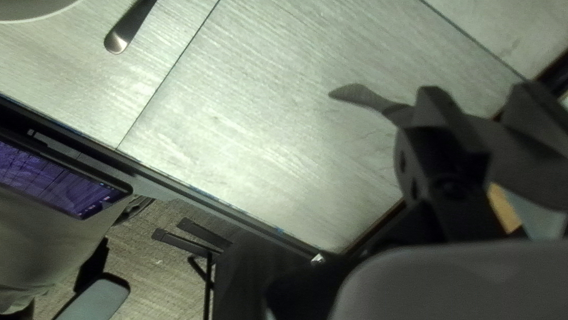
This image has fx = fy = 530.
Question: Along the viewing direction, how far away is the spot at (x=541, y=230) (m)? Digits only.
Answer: 0.139

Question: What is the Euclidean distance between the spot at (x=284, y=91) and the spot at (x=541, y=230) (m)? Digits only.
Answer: 0.402

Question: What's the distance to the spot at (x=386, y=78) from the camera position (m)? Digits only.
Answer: 0.525

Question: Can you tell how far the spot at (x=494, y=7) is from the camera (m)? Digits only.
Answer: 0.486

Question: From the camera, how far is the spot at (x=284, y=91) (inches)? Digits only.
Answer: 20.7

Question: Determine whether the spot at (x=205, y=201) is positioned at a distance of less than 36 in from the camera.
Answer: yes

